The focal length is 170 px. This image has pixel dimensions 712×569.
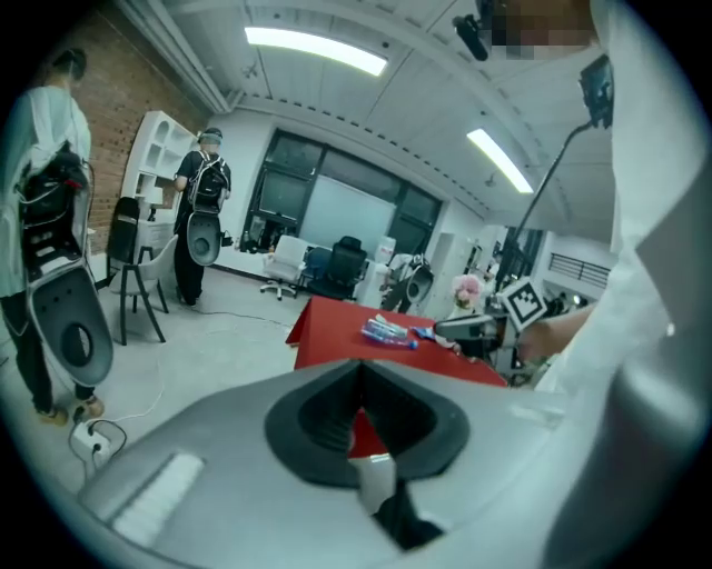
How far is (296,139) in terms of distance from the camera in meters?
2.35

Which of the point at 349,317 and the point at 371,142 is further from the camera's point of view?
the point at 371,142

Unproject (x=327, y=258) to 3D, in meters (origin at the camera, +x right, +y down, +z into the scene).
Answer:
(-0.461, -0.310, 2.575)

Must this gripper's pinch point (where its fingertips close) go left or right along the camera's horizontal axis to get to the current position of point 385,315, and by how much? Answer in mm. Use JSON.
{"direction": "right", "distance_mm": 149}

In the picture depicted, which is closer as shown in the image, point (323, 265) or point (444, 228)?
point (323, 265)

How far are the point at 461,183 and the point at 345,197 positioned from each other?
2.33m

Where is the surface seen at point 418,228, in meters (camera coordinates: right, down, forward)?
(1.335, -1.083, 3.437)

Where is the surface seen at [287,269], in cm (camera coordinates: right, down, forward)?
(-100.9, -12.6, 232.4)

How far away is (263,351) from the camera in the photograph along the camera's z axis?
4.165 feet

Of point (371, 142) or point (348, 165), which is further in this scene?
point (348, 165)

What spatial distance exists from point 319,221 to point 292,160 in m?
1.21

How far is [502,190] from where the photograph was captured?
89.38 inches

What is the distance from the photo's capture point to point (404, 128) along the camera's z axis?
6.218ft

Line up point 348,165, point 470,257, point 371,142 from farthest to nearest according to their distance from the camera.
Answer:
point 470,257, point 348,165, point 371,142

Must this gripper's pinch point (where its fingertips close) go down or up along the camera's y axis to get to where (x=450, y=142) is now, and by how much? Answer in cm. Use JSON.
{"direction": "up", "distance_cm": 199.8}

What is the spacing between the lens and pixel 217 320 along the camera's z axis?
1339mm

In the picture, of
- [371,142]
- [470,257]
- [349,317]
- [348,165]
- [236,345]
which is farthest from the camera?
[470,257]

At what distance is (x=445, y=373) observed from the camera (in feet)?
1.70

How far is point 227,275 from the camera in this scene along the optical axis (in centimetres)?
228.4

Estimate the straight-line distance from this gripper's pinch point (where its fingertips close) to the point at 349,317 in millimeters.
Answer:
655

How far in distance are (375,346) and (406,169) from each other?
313.8cm

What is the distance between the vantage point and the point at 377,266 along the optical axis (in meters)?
2.71

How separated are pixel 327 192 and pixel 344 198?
31.7cm

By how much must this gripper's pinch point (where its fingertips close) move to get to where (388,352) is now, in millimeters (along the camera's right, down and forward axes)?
(104, 213, 452)

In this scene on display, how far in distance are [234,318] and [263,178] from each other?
233.9cm

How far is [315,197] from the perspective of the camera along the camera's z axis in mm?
2747

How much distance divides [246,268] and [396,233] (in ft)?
9.43
